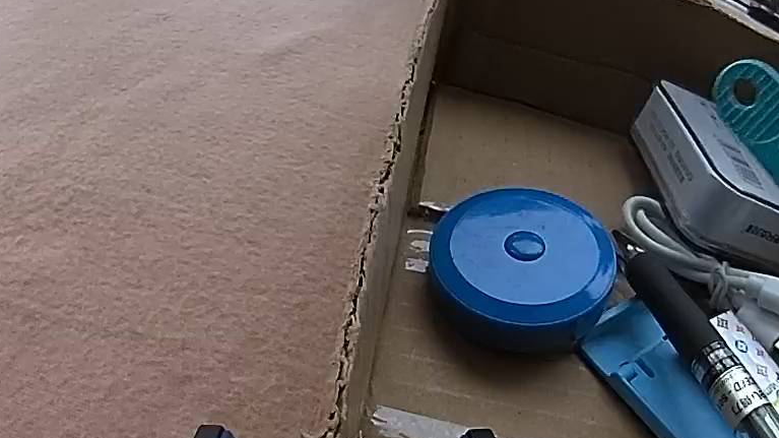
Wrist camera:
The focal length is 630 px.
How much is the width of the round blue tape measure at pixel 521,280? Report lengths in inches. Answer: Approximately 1.9 in.
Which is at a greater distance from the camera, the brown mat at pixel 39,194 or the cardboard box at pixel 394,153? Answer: I'd go with the brown mat.
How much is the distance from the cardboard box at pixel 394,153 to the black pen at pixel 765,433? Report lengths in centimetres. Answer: About 10.1 cm, straight-line.
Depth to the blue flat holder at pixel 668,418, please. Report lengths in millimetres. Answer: Its depth is about 137 mm.
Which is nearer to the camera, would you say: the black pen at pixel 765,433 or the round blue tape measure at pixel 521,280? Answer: Going with the black pen.
